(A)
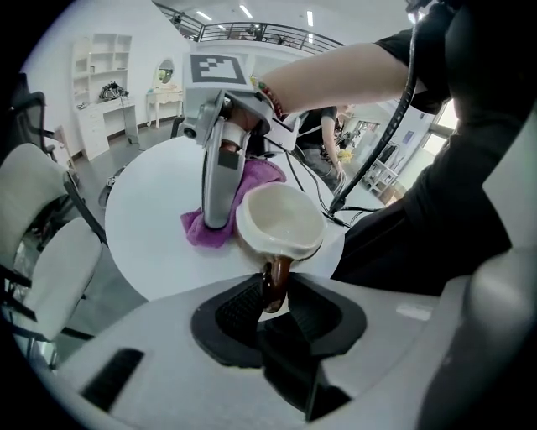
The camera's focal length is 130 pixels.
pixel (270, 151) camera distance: 16.6 cm
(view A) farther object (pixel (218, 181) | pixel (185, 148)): pixel (185, 148)
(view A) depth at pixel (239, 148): 12.9 cm
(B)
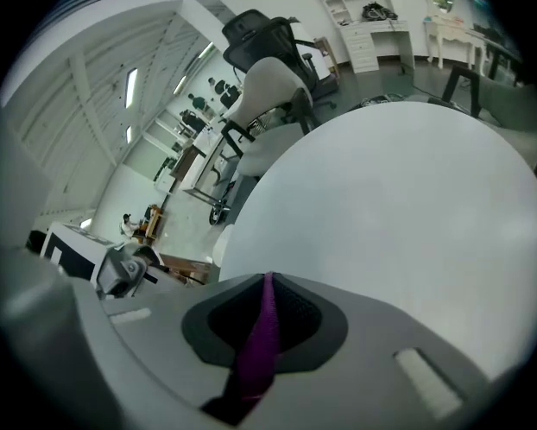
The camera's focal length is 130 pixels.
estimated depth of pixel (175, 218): 295.6 cm
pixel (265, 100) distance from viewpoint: 57.3 cm
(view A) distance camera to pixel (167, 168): 19.2 cm
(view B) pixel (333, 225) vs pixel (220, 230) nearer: pixel (333, 225)
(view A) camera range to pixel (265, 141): 15.8 cm
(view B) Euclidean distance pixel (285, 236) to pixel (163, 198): 570.7 cm
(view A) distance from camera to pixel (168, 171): 19.0 cm
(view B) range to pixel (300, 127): 56.4 cm
